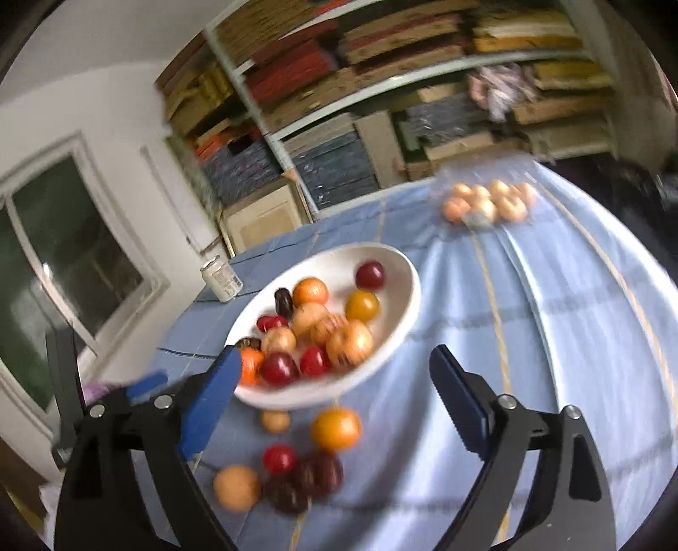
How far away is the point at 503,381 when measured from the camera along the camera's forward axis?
0.521ft

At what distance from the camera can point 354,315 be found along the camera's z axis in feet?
0.841

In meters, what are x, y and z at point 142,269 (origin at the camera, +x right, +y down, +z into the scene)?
(-1.106, -0.053, 1.201)

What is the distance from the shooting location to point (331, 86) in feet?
3.198

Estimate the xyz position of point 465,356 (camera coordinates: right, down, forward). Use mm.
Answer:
(111, 65, 194)

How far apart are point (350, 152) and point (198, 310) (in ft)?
3.432

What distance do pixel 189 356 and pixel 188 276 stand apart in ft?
3.847

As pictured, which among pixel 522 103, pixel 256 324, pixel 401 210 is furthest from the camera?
pixel 522 103

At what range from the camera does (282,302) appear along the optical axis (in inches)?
12.87

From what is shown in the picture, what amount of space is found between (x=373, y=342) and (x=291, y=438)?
12.2 cm

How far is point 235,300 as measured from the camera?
0.510 metres

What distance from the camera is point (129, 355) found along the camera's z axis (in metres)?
0.949

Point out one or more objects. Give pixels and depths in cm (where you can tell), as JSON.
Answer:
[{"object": "white bowl", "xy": [398, 271], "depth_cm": 29.0}, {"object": "pale jar", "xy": [221, 280], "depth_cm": 49.6}, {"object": "window", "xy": [64, 254]}]

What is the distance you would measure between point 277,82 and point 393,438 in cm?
133.4

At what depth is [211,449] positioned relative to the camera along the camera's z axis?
22.4 cm

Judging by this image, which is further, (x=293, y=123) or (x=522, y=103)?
(x=293, y=123)

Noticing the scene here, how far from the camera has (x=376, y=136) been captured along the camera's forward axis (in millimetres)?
1131

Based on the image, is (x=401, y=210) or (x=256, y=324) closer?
(x=256, y=324)
